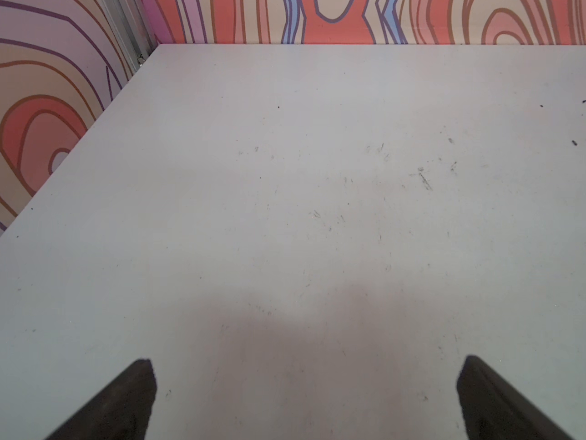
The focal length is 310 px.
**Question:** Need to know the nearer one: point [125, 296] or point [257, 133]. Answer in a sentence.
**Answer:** Point [125, 296] is nearer.

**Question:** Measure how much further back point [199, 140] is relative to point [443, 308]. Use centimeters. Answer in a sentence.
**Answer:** It's 10.2 cm deeper.

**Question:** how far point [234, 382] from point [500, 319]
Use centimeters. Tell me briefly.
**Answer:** Approximately 14.6 cm.

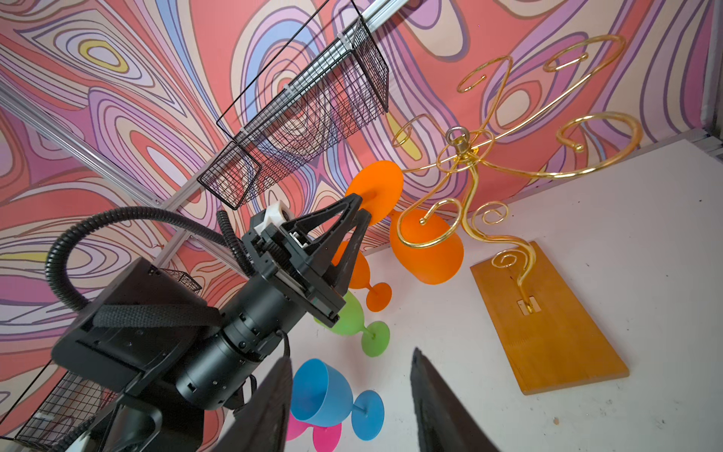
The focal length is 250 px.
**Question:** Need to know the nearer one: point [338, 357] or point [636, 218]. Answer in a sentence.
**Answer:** Point [636, 218] is nearer.

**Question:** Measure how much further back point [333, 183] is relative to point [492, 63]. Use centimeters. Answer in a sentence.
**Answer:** It's 23.5 cm deeper.

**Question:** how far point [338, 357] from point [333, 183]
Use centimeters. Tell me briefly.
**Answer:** Approximately 40.9 cm.

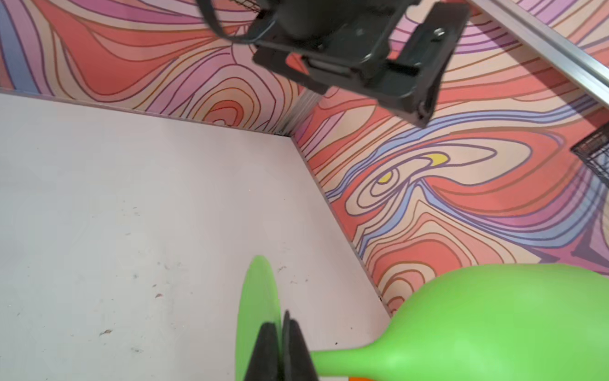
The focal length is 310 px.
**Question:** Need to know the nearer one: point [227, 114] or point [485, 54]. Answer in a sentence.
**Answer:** Point [485, 54] is nearer.

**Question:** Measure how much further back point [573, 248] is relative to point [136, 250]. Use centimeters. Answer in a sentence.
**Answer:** It's 11.2 cm deeper.

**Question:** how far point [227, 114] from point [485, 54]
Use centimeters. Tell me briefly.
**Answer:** Approximately 52.3 cm.

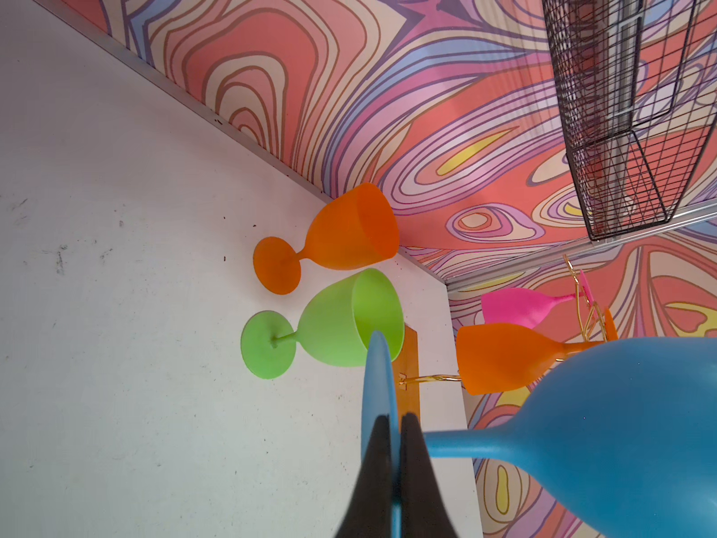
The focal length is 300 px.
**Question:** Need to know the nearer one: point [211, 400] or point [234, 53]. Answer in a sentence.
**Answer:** Point [211, 400] is nearer.

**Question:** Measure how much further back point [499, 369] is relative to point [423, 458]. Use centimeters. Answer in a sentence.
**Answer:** It's 26.8 cm deeper.

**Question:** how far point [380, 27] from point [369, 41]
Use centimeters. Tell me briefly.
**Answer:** Approximately 1.8 cm.

